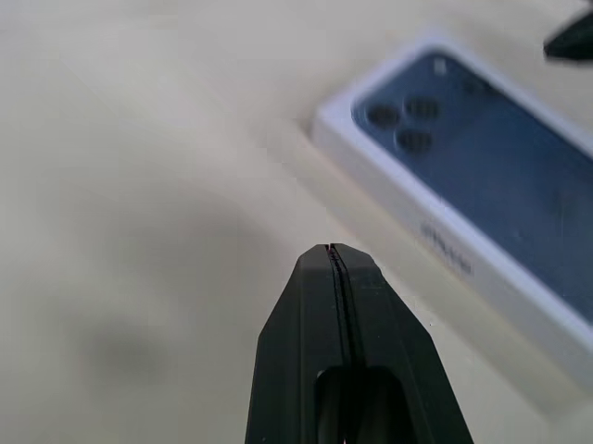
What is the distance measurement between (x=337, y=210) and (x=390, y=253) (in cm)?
3.2

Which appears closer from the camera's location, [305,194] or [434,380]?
[434,380]

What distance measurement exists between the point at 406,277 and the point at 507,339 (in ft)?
0.17

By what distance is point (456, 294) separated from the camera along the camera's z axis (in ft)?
0.54

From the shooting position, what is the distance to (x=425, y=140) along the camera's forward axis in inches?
6.69

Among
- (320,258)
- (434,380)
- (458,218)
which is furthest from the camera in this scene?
(458,218)

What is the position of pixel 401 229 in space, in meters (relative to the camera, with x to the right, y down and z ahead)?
(0.050, 0.003, 0.176)

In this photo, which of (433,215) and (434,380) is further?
(433,215)

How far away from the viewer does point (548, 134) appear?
0.17m

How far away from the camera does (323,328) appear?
6.2cm

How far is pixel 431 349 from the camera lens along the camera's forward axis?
0.06 metres

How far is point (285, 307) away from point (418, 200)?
11.2 cm

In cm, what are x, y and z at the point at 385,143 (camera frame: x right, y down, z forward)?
(4.1, -3.7, 17.1)

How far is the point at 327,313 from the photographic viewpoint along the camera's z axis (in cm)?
6.5

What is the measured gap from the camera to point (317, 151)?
189 mm

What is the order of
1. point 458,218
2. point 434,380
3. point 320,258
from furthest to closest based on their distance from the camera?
1. point 458,218
2. point 320,258
3. point 434,380

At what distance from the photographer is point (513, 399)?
0.15 metres

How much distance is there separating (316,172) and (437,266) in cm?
7.4

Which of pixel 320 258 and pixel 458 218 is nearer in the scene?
pixel 320 258

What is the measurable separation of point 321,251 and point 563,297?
0.12 m

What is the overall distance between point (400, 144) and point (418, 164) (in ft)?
0.04

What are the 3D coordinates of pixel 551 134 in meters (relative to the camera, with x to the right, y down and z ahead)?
(0.122, -0.043, 0.174)

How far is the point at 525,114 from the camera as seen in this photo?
6.96 inches
